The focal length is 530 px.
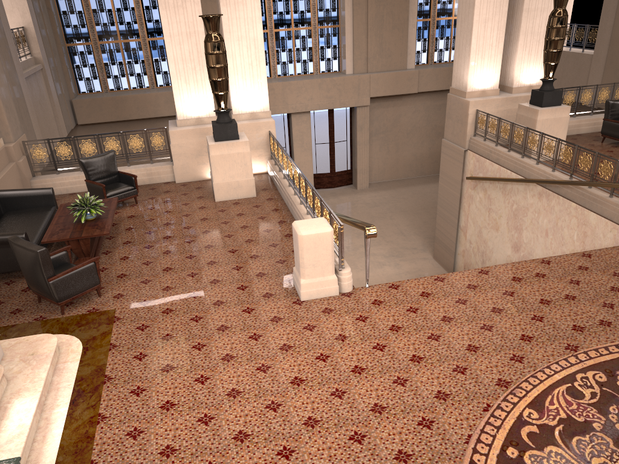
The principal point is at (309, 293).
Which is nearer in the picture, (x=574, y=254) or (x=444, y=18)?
(x=574, y=254)

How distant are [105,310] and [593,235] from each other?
6.83 m

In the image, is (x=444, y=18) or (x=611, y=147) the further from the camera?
(x=444, y=18)

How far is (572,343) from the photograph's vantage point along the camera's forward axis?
5.04m

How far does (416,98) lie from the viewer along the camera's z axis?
17.8 meters

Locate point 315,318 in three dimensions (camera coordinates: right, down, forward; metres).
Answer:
(0.07, 0.27, 5.66)

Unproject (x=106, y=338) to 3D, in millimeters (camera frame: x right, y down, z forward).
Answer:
(-2105, 467, 5528)

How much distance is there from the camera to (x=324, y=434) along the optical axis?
13.7 ft

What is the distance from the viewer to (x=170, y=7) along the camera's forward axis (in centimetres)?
893

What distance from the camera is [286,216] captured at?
8267 mm

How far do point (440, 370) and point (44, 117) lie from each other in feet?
38.8

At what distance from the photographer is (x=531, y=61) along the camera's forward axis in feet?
35.5

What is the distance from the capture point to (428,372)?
478 cm

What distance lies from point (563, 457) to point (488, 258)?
751 cm

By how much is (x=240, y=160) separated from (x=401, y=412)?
578 cm

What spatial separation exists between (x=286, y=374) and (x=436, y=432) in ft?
4.71

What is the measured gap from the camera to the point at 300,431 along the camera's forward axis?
422 cm

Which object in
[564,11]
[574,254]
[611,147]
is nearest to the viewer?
[574,254]

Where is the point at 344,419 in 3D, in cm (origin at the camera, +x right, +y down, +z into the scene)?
(29, 102, 430)

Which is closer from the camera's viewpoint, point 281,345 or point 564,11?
point 281,345

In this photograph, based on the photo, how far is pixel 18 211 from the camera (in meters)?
7.82

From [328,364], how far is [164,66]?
46.0 feet

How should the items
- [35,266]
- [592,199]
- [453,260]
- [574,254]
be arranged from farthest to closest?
[453,260], [592,199], [574,254], [35,266]
